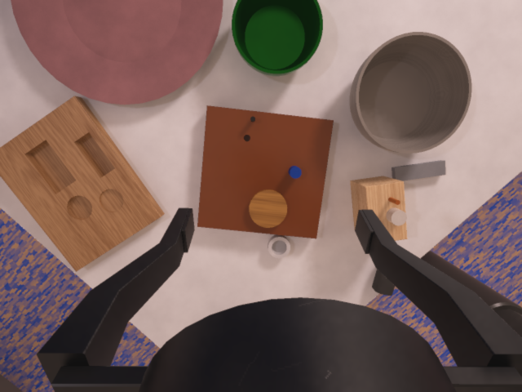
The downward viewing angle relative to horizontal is 80°.
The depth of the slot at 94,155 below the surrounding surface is 1 cm.
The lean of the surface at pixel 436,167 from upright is 90°.
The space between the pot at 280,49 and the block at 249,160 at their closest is 4 cm.
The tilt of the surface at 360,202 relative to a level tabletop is 90°.
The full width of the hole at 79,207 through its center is 3 cm.
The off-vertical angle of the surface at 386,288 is 88°.
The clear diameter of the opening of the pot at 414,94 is 13 cm.
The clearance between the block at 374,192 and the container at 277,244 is 9 cm.
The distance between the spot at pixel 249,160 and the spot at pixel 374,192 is 16 cm.
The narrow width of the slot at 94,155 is 2 cm.
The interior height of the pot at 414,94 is 6 cm.
